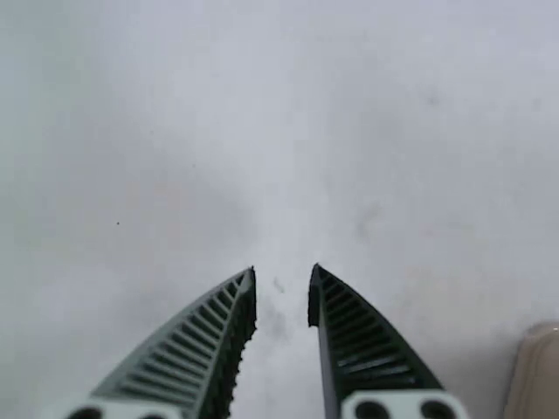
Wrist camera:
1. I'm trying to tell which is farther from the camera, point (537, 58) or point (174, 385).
Point (537, 58)
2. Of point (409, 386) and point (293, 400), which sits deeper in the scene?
Point (293, 400)
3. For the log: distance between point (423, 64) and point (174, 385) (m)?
0.164 meters
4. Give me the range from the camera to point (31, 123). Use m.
0.165 meters
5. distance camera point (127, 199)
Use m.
0.167 meters
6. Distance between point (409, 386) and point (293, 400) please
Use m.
0.099 meters
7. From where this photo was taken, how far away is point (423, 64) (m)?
0.178 meters
